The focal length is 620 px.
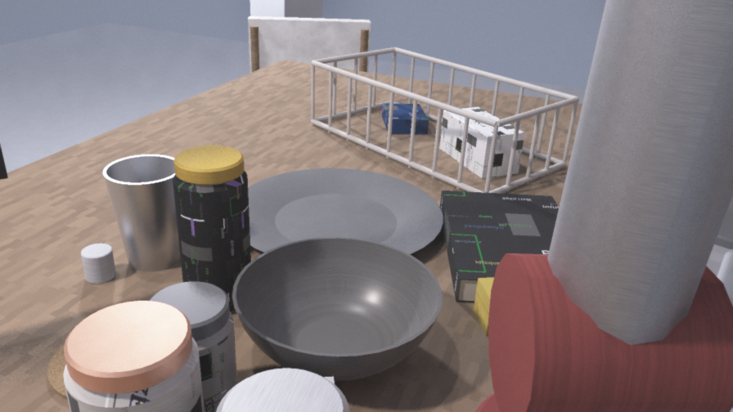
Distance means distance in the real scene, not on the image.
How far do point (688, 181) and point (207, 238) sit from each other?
396 mm

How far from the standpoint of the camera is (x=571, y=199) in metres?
0.328

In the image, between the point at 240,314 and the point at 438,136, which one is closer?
the point at 240,314

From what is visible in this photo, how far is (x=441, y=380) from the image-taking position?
0.527m

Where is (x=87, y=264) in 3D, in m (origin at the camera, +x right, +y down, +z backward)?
(-0.279, 0.058, -0.621)

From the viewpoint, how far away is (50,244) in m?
0.695

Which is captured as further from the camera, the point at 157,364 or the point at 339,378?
the point at 339,378

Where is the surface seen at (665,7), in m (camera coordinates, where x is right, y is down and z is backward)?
(0.124, -0.083, -0.259)

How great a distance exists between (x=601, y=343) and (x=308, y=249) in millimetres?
331

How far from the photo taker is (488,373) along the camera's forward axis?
21.19 inches

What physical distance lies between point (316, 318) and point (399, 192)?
0.287 m

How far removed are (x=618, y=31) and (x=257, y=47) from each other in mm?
1988

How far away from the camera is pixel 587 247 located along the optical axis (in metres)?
0.322

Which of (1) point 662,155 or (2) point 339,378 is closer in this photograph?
(1) point 662,155

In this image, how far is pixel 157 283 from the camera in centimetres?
63.7

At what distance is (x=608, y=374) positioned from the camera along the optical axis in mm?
332

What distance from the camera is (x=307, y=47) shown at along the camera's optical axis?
7.136ft

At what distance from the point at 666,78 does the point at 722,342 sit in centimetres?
15.8

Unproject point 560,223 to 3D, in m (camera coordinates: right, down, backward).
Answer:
(0.108, 0.010, -0.345)

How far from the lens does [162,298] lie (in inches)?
17.69

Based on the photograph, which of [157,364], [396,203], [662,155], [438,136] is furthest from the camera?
[438,136]

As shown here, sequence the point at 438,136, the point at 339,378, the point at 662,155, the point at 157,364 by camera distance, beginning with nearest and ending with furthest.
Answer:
the point at 662,155 → the point at 157,364 → the point at 339,378 → the point at 438,136

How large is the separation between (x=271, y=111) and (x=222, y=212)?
2.087 feet
